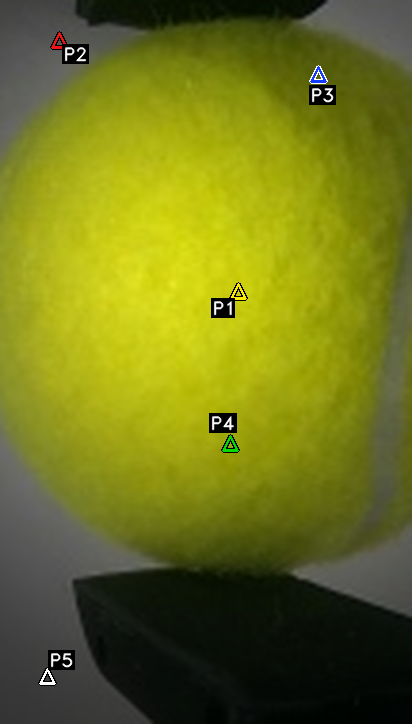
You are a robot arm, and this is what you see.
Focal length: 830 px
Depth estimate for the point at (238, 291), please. 2.7 in
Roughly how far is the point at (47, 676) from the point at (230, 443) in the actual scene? 6.7 in
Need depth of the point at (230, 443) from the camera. 2.8 in
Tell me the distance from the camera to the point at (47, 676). 8.5 in
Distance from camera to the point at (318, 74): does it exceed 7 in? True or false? False
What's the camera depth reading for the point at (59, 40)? 10.1 in
